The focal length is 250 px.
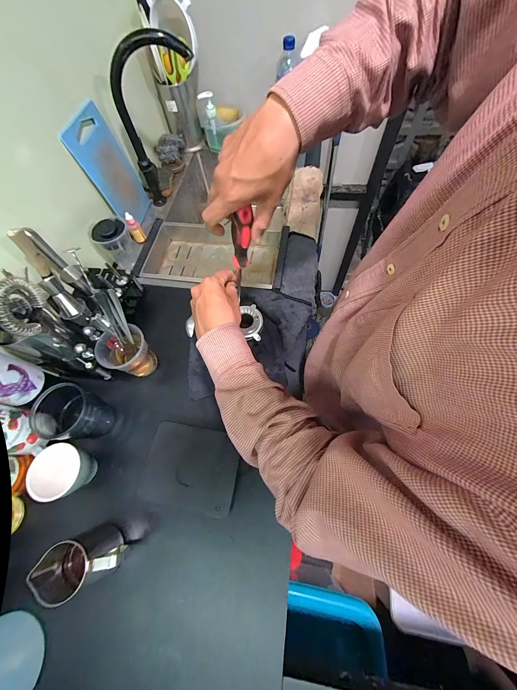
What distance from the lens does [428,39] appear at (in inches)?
9.76

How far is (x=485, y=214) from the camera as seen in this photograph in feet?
0.497

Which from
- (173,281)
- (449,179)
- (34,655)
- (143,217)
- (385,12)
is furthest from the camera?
(143,217)

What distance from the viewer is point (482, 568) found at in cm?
12.9

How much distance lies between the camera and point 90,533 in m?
0.402

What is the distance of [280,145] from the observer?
0.260m

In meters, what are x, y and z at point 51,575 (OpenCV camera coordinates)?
(-0.288, 0.320, 0.353)

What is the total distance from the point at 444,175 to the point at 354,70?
13.7cm

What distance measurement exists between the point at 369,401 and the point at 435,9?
1.219ft

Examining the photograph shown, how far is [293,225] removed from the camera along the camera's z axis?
0.697m

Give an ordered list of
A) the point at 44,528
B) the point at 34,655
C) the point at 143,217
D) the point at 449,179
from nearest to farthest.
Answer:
the point at 449,179 < the point at 34,655 < the point at 44,528 < the point at 143,217

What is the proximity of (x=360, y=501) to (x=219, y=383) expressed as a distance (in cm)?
19.7

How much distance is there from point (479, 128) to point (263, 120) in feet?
0.601

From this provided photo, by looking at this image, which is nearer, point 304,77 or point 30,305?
point 304,77

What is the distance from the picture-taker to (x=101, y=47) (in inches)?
29.08

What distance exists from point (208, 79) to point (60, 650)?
1.304 m

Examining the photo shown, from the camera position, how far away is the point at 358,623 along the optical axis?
68.6cm

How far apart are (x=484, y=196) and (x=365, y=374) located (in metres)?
0.161

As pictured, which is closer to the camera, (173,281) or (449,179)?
(449,179)

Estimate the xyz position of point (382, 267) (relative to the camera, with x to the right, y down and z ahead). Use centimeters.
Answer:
(14.5, -9.1, 29.8)

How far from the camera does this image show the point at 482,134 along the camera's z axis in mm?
178

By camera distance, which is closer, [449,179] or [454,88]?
[449,179]

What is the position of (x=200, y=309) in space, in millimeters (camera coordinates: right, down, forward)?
(-83, -51, 364)
